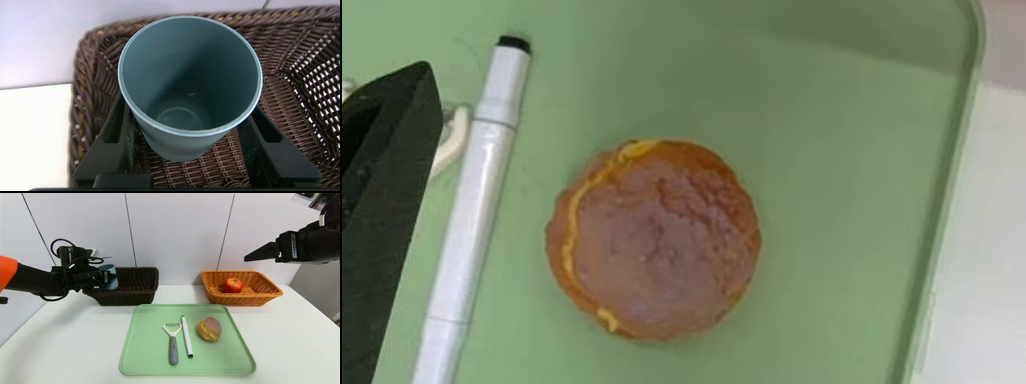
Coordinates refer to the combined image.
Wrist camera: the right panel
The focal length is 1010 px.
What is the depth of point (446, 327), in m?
0.394
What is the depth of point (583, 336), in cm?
39.8
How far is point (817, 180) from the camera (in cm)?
39.8
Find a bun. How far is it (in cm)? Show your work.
Pixel: (653, 240)
Edge pixels: (589, 315), (728, 163)
Size in the image = √((728 − 589)² + (315 − 163)²) = 206 px
True size ≈ 7.3 cm
Distance = focal length × true size / size in the image = 1010 × 7.3 / 206 = 35.8 cm
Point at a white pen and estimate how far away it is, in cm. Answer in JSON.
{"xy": [471, 225], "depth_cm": 40.2}
